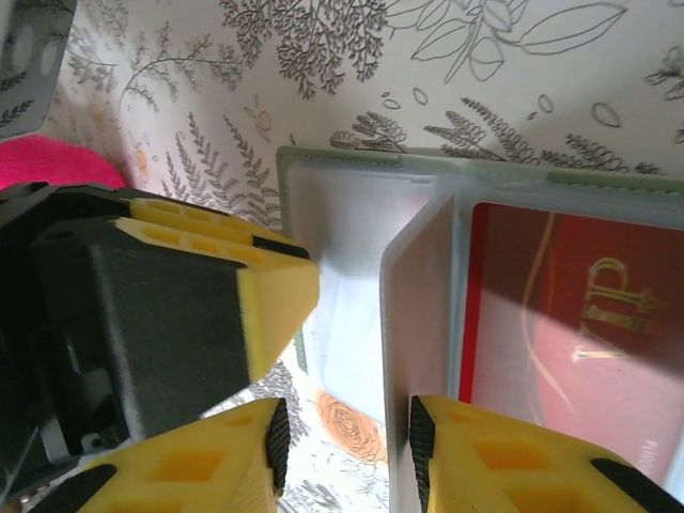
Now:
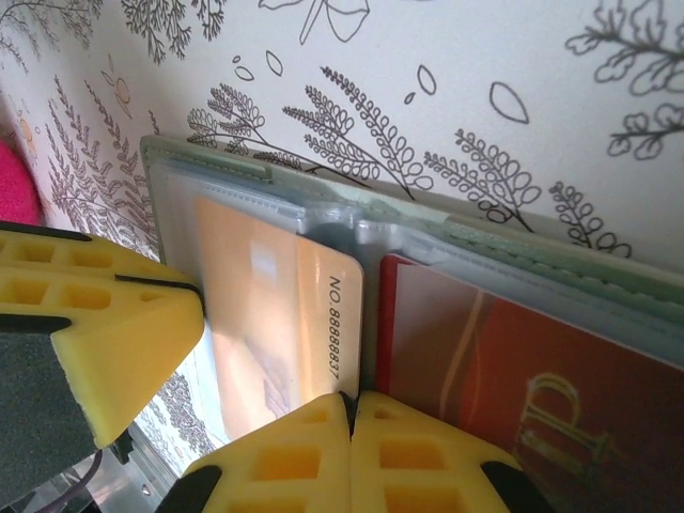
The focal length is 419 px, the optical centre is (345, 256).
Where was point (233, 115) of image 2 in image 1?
[376, 134]
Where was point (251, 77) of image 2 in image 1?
[398, 106]
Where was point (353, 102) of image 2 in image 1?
[486, 120]
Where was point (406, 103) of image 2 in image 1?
[529, 119]
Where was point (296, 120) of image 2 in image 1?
[435, 135]
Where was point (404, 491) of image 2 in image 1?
on the gripper
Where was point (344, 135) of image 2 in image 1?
[477, 143]
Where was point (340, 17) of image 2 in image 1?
[480, 65]
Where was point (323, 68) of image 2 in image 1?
[462, 99]
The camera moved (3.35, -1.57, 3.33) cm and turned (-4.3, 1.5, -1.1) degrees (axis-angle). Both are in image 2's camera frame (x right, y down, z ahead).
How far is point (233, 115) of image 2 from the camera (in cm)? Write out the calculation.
Same point in image 1: (376, 134)
Lens distortion: small
With the camera's turn undone = (376, 134) rotated by (4.3, -1.5, 1.1) degrees = (368, 100)
Disparity in x = 368 − 233 = 135 px
Pixels from centre = 368 − 345 = 23 px
Depth = (focal length × move right − pixels from centre × move ahead) ÷ disparity = (419 × 3.35 − 23 × 3.33) ÷ 135 = (1403.65 − 76.59) ÷ 135 = 1327.06 ÷ 135 = 9.8 cm
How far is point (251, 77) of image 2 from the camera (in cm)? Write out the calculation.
Same point in image 1: (398, 106)
Lens distortion: small
With the camera's turn undone = (398, 106) rotated by (4.3, -1.5, 1.1) degrees = (392, 71)
Disparity in x = 392 − 251 = 141 px
Pixels from centre = 392 − 345 = 47 px
Depth = (focal length × move right − pixels from centre × move ahead) ÷ disparity = (419 × 3.35 − 47 × 3.33) ÷ 141 = (1403.65 − 156.51) ÷ 141 = 1247.14 ÷ 141 = 8.8 cm
